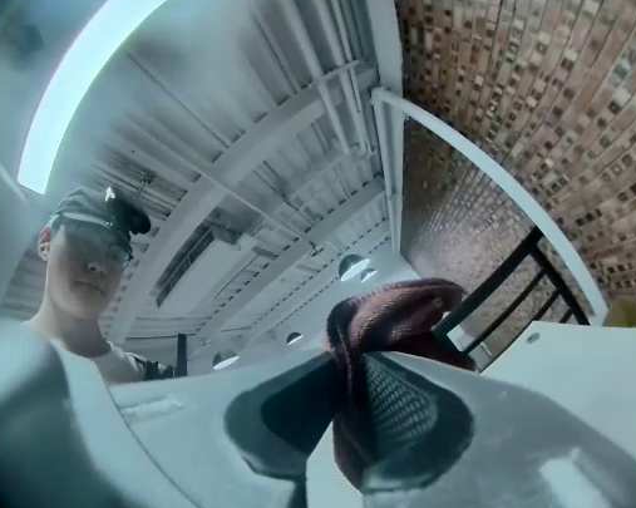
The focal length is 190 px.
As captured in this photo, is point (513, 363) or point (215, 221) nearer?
point (513, 363)

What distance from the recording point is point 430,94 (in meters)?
0.916

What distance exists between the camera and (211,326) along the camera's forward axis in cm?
367.5

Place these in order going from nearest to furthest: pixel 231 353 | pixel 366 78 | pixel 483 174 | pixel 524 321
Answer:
pixel 483 174 < pixel 366 78 < pixel 524 321 < pixel 231 353

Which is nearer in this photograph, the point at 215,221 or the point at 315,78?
the point at 315,78

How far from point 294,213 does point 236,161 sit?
50.83 inches

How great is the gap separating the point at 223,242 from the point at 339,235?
2457mm

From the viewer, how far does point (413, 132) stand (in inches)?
54.89

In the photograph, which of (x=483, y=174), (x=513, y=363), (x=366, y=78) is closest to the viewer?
(x=513, y=363)

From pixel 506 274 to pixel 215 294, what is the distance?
12.078 ft

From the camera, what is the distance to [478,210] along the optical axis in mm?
1264

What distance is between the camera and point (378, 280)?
518.5cm

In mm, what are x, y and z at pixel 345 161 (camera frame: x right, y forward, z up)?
(330, 2320, 1217)

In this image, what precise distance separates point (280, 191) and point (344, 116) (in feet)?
3.574

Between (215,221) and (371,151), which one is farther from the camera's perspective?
(215,221)

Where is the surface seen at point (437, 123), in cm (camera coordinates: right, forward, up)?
(72.6, 91.9, 85.1)

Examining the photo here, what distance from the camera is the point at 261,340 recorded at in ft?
17.976

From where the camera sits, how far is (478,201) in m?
1.203

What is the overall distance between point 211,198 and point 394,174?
7.046 feet

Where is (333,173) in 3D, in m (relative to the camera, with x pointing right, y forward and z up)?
(0.177, 2.411, 1.066)

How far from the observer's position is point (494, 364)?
49.2 cm

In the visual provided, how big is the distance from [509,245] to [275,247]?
3054 mm

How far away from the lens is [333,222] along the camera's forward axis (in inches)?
120.55
